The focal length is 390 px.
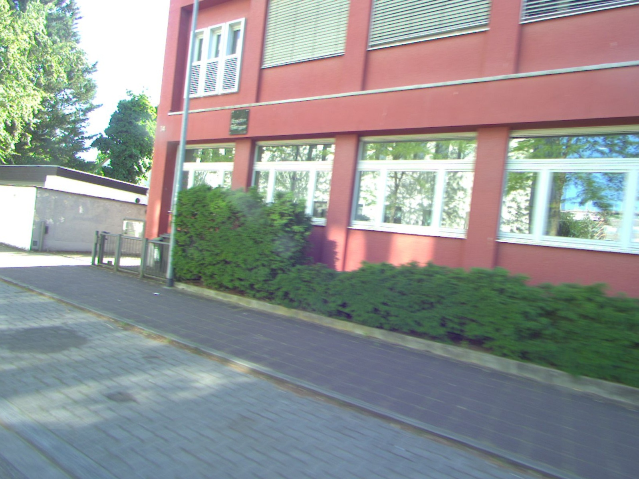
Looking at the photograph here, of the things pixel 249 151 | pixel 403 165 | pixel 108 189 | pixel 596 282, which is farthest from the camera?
pixel 108 189

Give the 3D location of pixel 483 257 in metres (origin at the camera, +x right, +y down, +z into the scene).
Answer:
(2.90, 0.31, 6.89)

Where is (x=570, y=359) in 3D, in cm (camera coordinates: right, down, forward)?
(308, 142, 470)

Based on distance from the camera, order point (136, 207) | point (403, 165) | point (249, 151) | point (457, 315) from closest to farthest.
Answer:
point (457, 315) < point (403, 165) < point (249, 151) < point (136, 207)

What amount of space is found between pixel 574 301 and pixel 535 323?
0.59 metres

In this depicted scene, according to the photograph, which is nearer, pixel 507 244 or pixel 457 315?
pixel 457 315

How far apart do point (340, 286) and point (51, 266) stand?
769cm

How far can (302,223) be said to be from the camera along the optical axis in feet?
25.3

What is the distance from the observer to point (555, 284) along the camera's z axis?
637 cm

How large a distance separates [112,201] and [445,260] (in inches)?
571

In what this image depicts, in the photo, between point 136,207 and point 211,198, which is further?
point 136,207

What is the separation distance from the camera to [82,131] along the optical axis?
1079 inches

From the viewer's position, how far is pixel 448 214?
40.2 feet

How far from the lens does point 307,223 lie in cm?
791

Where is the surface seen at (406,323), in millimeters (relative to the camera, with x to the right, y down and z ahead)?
(1315, 1209, 5861)

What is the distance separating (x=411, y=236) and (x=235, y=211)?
3.46 meters

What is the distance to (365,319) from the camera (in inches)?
244

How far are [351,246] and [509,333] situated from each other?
398 cm

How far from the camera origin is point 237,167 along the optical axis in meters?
10.2

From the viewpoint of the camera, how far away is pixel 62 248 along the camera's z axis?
13.2 metres

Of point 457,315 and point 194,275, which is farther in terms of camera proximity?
point 194,275

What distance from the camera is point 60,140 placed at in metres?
27.4

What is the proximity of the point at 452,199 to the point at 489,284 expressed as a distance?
7.73 metres
